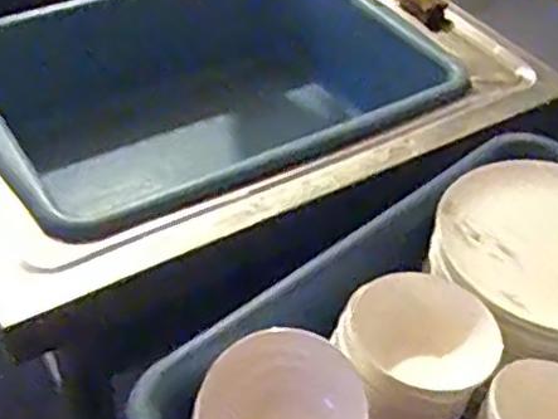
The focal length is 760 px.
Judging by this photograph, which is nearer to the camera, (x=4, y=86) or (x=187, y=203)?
(x=187, y=203)

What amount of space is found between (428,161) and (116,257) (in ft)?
1.040

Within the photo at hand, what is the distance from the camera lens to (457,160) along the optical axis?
752mm

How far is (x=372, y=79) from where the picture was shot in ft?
3.544

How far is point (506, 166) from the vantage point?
742mm

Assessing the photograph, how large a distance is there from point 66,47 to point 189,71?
6.75 inches

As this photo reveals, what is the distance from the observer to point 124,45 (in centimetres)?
102.7

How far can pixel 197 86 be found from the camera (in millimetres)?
1070

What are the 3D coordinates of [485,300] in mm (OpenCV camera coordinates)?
(165, 73, 608)

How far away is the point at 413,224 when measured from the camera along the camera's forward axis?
2.262ft

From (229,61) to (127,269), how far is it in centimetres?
51.0

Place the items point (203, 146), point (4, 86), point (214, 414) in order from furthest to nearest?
point (203, 146)
point (4, 86)
point (214, 414)

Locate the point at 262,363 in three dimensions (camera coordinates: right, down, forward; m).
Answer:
(-0.011, 0.106, 0.517)

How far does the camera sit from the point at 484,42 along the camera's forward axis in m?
0.975

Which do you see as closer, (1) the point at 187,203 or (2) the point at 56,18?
(1) the point at 187,203

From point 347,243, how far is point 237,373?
18.6 cm

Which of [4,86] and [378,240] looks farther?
[4,86]

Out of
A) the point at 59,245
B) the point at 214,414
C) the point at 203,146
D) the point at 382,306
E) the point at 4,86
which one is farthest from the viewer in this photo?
the point at 203,146

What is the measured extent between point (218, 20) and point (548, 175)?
53.2 centimetres

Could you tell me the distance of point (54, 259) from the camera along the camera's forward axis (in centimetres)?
64.6

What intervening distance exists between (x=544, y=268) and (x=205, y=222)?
0.965 feet

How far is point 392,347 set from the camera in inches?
23.40

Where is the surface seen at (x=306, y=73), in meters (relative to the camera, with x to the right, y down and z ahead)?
(0.039, -0.192, 1.090)
